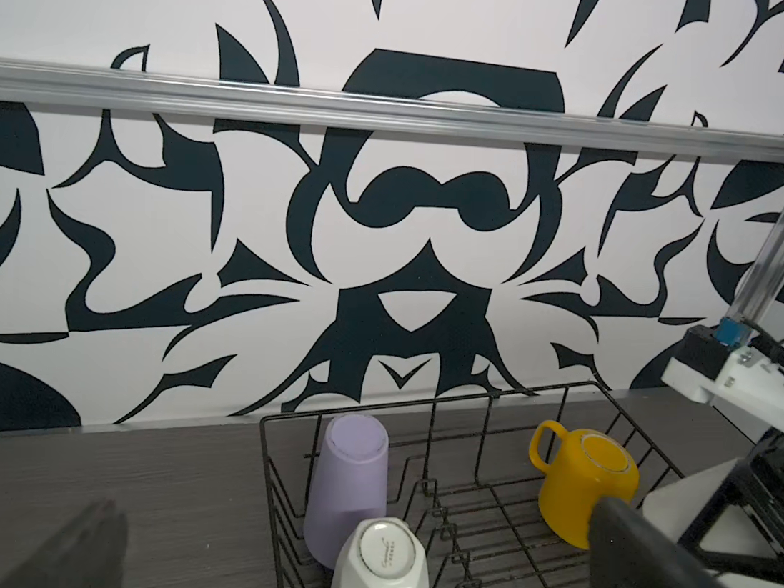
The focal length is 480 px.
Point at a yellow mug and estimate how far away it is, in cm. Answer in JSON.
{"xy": [593, 471], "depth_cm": 51.2}
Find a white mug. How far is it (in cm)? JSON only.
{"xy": [674, 504], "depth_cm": 34.7}
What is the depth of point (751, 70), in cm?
61.7
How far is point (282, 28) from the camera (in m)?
0.481
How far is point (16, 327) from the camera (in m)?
0.550
